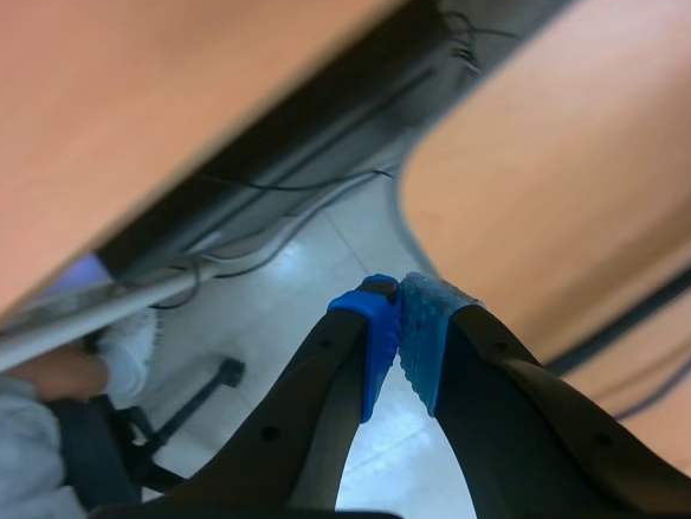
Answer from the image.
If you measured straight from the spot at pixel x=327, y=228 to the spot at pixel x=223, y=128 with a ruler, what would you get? 70.6 centimetres.
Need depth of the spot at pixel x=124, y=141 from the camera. 36.8 centimetres.
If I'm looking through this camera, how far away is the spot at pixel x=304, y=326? 111.4 centimetres.
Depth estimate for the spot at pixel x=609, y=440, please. 6.4 centimetres.
